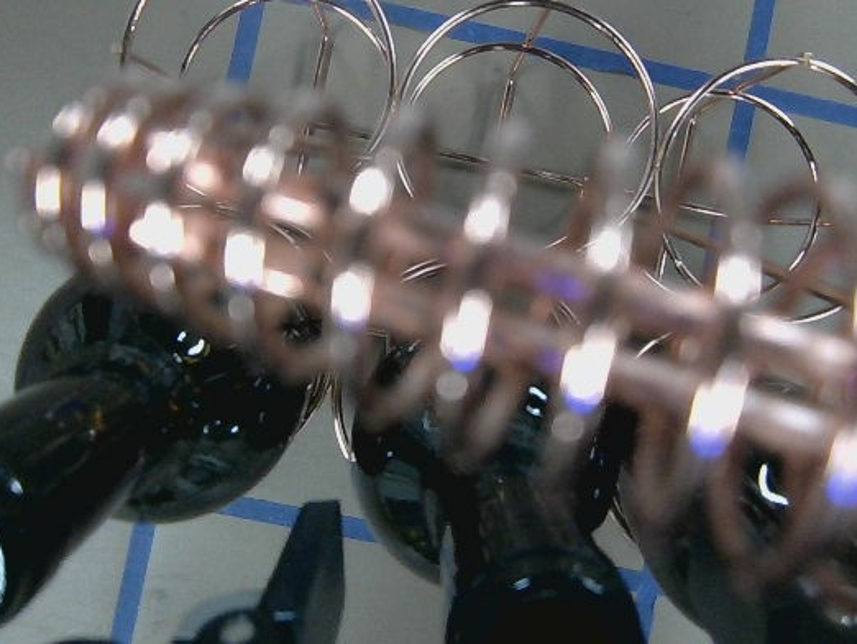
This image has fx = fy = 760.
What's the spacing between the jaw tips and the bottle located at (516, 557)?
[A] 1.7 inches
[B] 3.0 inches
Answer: [A] 1.7 inches
